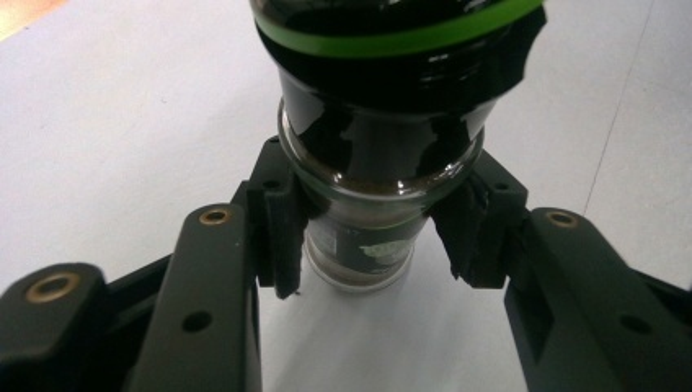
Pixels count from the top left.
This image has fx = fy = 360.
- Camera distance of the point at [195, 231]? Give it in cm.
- 5.9 centimeters
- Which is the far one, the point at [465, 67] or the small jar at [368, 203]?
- the small jar at [368, 203]
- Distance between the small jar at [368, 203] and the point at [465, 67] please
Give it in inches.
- 1.2 inches
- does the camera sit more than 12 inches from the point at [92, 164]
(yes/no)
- no
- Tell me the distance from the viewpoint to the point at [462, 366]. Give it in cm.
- 12.2 centimeters
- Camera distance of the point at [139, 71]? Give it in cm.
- 18.4 centimeters
